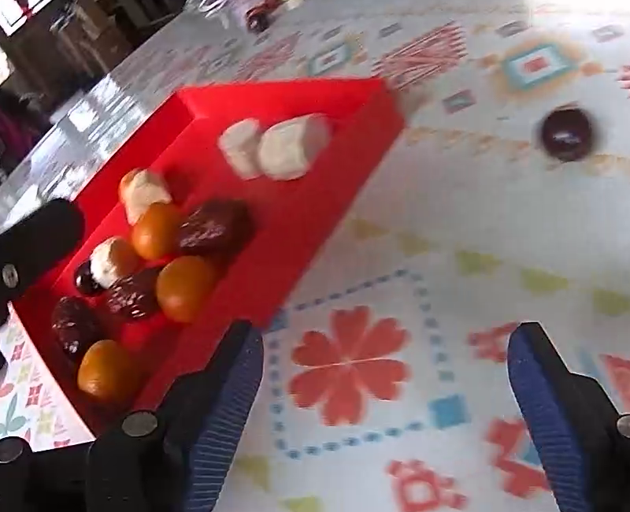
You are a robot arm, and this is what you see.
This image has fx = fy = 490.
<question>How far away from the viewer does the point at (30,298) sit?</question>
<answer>It's 345 millimetres away.</answer>
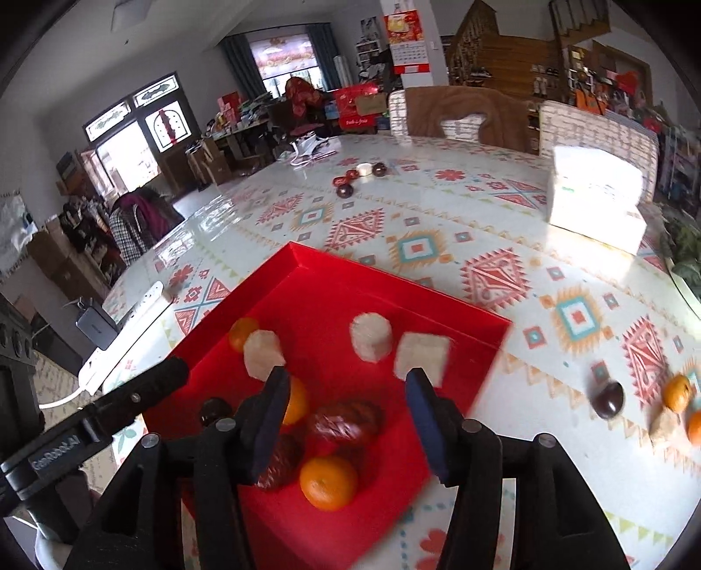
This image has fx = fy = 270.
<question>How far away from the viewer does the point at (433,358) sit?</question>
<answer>It's 157 millimetres away.</answer>
